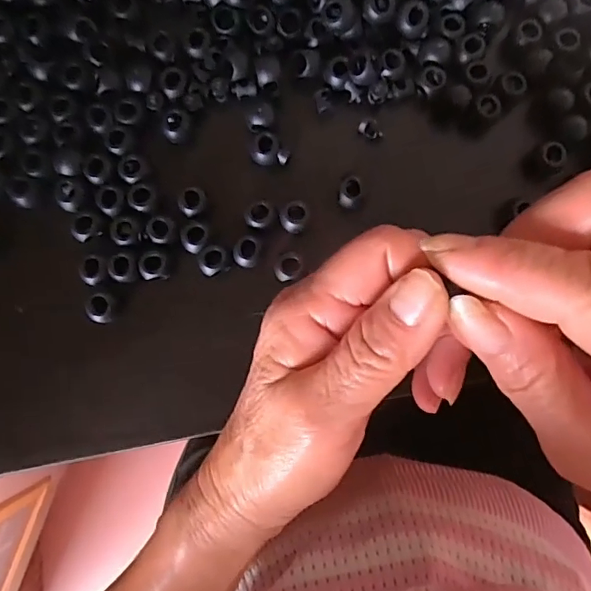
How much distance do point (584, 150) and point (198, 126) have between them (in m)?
0.182

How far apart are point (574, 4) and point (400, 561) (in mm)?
298

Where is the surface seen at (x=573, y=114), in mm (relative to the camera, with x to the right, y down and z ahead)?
(129, -84, 231)

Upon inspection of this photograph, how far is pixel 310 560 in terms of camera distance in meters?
0.280

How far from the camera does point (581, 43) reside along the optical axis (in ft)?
0.771

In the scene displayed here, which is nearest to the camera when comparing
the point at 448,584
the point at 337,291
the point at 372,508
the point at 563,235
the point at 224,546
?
the point at 563,235

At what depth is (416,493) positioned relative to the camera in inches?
12.42

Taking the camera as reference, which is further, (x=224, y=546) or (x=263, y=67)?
(x=263, y=67)

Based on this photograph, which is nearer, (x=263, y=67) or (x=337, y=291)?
(x=337, y=291)

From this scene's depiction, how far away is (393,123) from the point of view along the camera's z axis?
0.800 ft

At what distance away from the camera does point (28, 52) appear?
236mm

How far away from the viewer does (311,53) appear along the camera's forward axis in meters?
0.232

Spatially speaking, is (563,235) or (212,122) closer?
(563,235)

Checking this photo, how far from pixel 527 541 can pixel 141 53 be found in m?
0.349

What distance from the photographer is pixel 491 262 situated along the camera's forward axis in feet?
0.452

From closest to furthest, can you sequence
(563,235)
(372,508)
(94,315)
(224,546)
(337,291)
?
(563,235)
(337,291)
(224,546)
(94,315)
(372,508)

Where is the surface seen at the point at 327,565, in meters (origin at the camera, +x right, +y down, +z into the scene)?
(0.018, 0.151, 0.278)

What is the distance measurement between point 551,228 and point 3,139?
0.236 m

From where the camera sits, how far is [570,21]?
0.237 metres

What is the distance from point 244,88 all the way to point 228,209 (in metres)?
0.057

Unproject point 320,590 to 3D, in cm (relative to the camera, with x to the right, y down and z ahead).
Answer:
(1.4, 16.1, 27.2)

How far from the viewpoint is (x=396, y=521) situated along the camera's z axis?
29.1cm

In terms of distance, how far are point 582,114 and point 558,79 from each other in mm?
20
